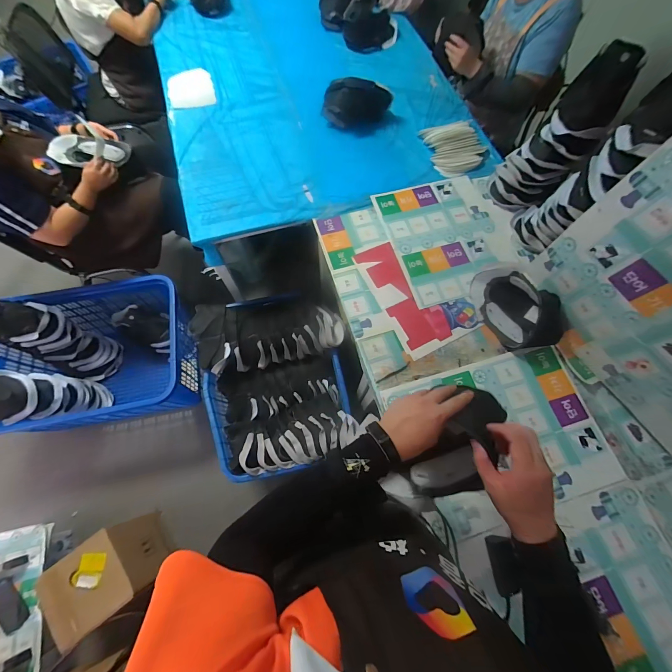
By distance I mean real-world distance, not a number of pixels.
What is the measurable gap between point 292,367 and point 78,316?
1082mm

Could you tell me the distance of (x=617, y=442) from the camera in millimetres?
890

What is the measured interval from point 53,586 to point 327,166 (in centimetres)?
174.5

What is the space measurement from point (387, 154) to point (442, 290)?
621 millimetres

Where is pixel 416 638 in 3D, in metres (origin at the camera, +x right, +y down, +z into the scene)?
(0.069, 0.259, 0.269)

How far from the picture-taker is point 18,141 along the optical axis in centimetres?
111.2

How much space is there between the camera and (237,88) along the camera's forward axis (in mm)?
1377

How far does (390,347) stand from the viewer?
0.94m

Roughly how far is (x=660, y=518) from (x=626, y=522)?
0.321 ft

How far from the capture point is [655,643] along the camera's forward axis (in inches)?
28.82

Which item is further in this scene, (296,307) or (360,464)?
(296,307)

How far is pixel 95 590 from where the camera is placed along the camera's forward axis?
1.03 m

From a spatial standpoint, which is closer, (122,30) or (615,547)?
(615,547)

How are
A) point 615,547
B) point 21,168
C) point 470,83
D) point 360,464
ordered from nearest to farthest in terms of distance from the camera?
point 360,464
point 615,547
point 21,168
point 470,83

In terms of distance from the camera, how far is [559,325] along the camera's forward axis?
86.3 cm

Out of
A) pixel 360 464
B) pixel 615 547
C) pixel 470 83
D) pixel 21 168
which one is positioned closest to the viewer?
pixel 360 464

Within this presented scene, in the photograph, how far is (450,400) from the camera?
0.48 meters

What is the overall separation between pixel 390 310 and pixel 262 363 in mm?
630

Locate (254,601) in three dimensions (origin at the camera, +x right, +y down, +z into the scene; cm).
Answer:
(-7.5, 24.5, 28.9)

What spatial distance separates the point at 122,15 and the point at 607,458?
2.53 m

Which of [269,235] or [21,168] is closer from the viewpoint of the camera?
[21,168]

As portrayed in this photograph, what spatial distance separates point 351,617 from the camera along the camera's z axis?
0.831 feet

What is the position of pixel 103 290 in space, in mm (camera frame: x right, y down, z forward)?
(-1091, -214, 1468)
